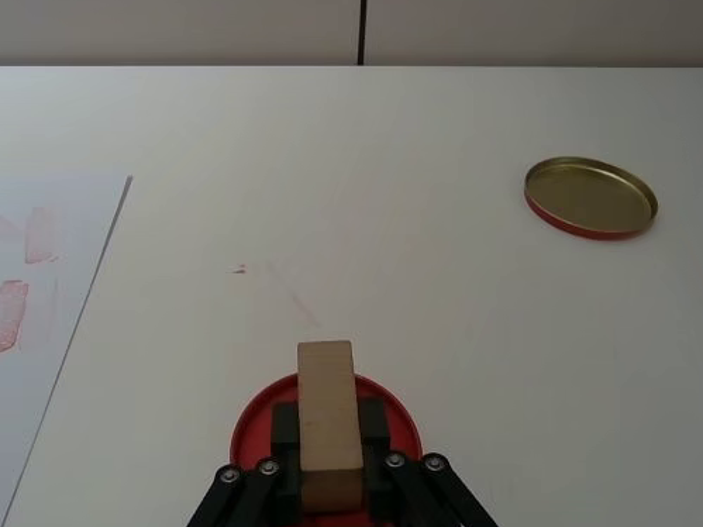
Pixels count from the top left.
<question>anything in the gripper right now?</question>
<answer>Yes, it's holding a tan, wood-like rectangular block.</answer>
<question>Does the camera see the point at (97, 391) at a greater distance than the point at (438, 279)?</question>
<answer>no</answer>
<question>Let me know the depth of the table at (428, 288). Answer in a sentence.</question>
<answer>From the lens, the table at (428, 288) is about 25.4 cm away.</answer>
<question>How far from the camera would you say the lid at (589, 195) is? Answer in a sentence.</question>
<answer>Seen from the camera, the lid at (589, 195) lies at a depth of 29.6 cm.</answer>
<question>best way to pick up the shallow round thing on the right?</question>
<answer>Grip it gently by the raised rim so it doesn't bend or slip.</answer>
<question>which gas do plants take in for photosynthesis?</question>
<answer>carbon dioxide</answer>
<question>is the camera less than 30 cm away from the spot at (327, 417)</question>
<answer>yes</answer>
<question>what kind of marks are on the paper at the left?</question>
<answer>faint red rectangular smudges</answer>
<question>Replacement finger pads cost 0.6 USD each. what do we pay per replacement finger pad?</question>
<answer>Each finger pad costs 0.6 USD.</answer>
